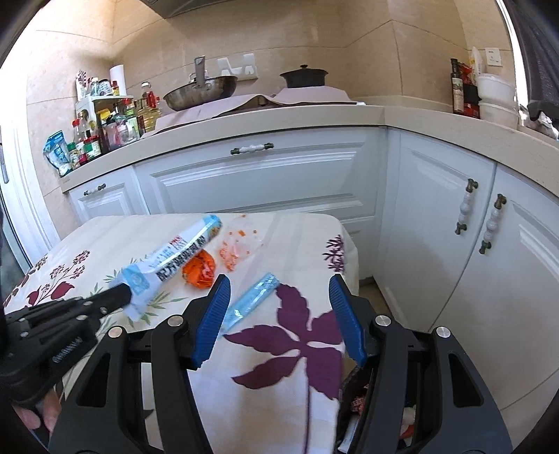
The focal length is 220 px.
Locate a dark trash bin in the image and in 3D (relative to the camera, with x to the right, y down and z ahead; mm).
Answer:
(351,401), at (133, 328, 283)

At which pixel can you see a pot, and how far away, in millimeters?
[304,75], 679 millimeters

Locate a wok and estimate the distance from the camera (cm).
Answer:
[201,89], 60.8 cm

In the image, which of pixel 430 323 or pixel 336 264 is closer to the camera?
pixel 336 264

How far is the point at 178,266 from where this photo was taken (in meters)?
0.178

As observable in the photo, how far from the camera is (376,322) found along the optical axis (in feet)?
0.238

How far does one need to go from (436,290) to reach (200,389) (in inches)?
22.07

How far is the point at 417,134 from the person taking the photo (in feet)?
1.400

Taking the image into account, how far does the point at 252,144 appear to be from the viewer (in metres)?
0.558

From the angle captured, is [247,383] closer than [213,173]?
Yes

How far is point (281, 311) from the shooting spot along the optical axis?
194mm

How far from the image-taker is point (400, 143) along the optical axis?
51.3cm

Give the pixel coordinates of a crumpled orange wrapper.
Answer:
[200, 270]

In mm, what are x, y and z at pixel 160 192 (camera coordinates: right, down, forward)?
(-383, -103, 610)

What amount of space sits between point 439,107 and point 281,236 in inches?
31.29

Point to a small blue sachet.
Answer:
(252, 302)

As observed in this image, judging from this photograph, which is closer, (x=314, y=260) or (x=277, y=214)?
(x=314, y=260)

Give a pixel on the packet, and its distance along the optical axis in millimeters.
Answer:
(175, 258), 175 millimeters

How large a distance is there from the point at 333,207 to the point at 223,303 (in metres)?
0.620

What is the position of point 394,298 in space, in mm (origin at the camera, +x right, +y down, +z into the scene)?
(419, 269, 677)

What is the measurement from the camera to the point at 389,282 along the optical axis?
72.2 cm

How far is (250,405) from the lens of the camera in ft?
0.376

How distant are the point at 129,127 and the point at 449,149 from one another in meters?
0.990
